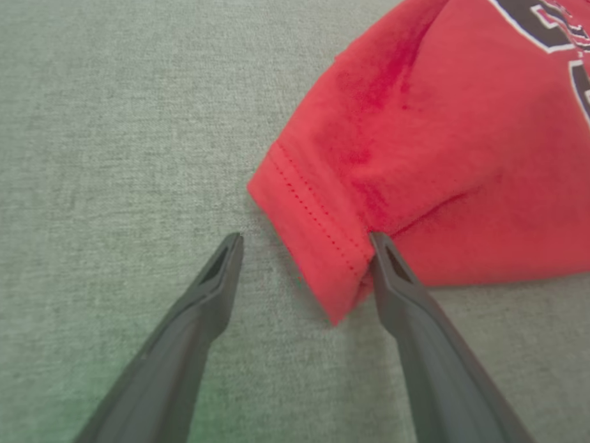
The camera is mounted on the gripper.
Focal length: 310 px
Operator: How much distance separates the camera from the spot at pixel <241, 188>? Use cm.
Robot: 11.6
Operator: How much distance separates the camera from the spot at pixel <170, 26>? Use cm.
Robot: 16.9
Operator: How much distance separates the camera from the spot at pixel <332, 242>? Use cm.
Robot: 9.7
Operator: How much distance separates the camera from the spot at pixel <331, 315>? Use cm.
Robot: 9.5
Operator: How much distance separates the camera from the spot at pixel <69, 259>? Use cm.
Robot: 9.4
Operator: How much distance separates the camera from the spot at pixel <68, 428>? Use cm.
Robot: 7.2
